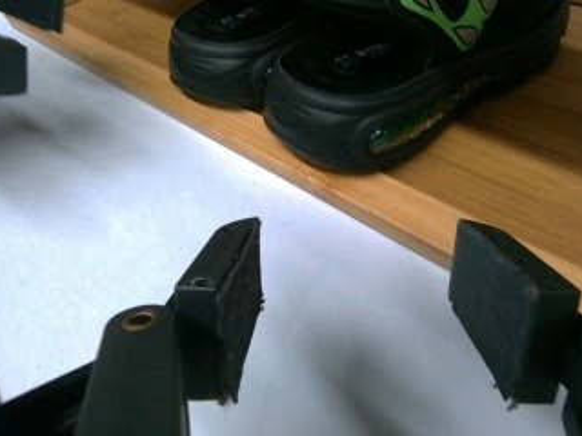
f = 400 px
- From where this photo was taken, how far away is the spot at (339,407)?
A) 11.9 cm
B) 21.7 cm
- A)
- What's the range from the camera to the spot at (117,273)?
A) 33.1 cm
B) 16.3 cm
- B)
- What is the Euclidean distance between the spot at (90,307) and the spot at (537,231)?
A) 31.2 cm
B) 17.0 cm
- B)
- Compute the depth of the spot at (110,302) in camera coordinates.
A) 31.6 cm
B) 22.1 cm
C) 15.5 cm
- C)
